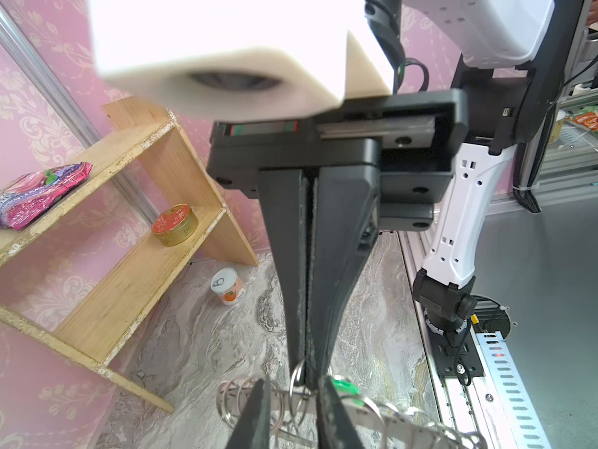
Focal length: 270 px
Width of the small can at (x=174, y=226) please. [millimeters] 94mm
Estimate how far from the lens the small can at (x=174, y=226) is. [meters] 0.603m
